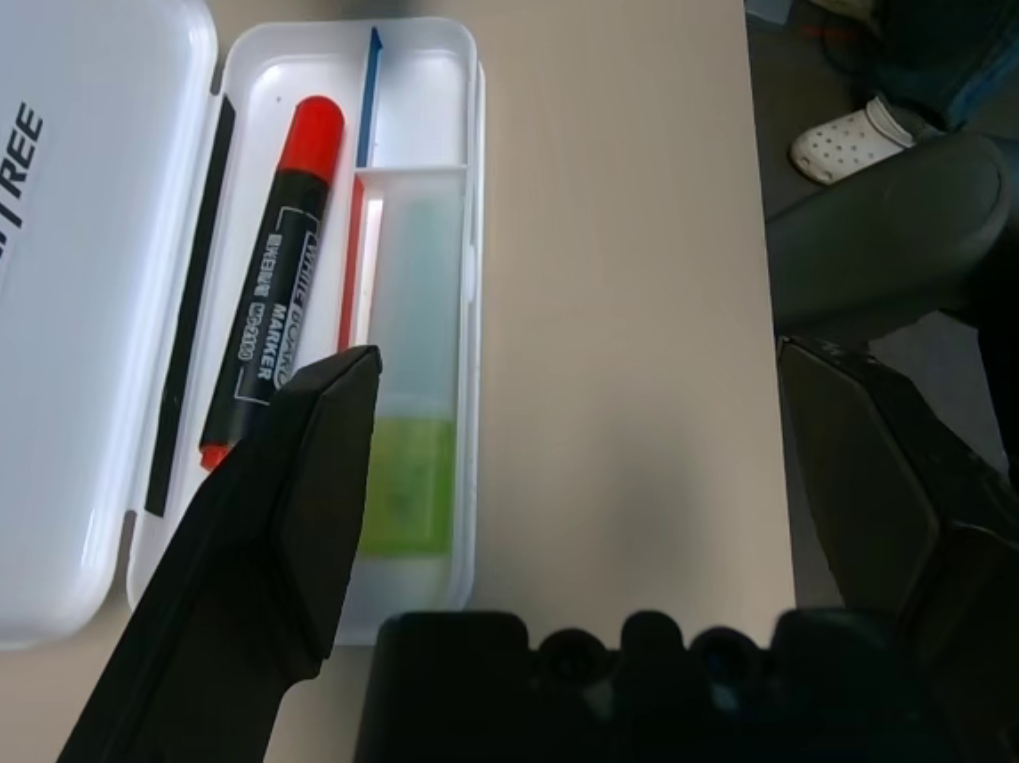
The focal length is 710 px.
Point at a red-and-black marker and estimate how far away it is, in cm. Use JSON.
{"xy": [283, 262], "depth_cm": 20.8}
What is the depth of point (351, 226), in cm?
21.9
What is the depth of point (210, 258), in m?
0.219
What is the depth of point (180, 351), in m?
0.205
